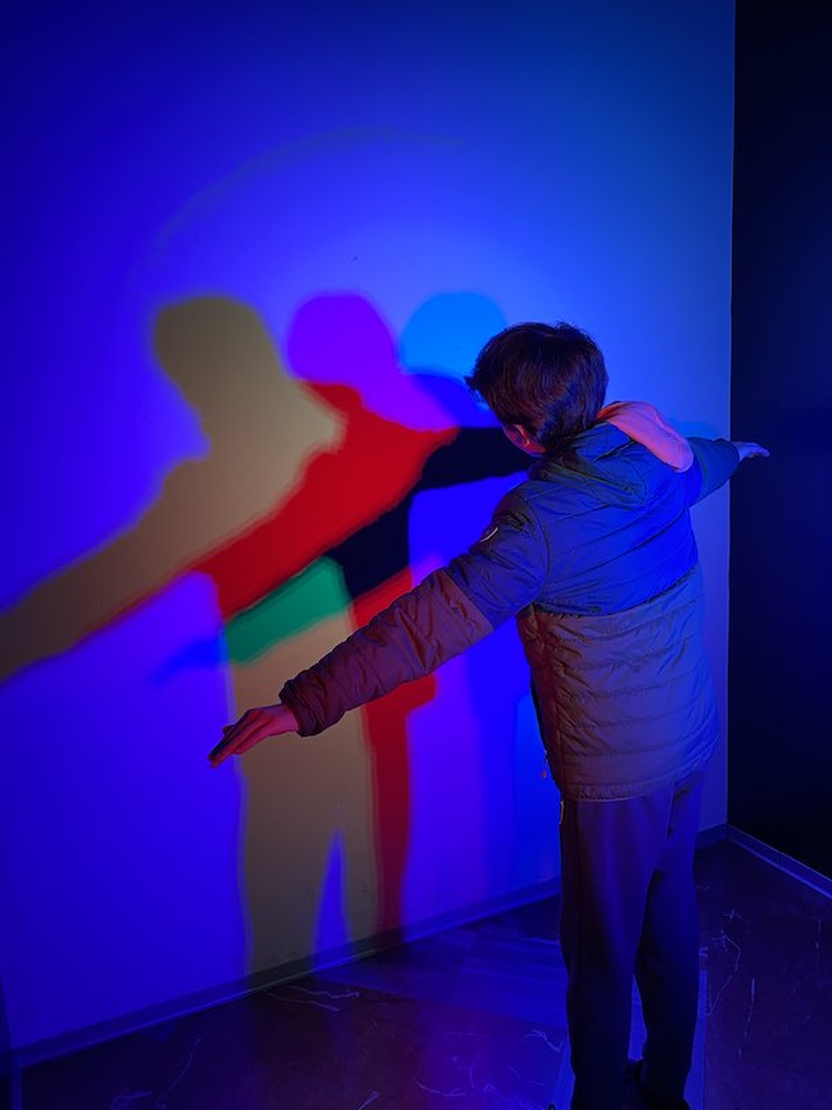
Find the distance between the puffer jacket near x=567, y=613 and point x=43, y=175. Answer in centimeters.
132.6
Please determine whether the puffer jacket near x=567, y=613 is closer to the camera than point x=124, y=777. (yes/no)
Yes.
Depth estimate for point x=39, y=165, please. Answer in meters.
1.818
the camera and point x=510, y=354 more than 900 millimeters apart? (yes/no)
Yes.
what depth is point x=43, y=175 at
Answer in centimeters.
182.4
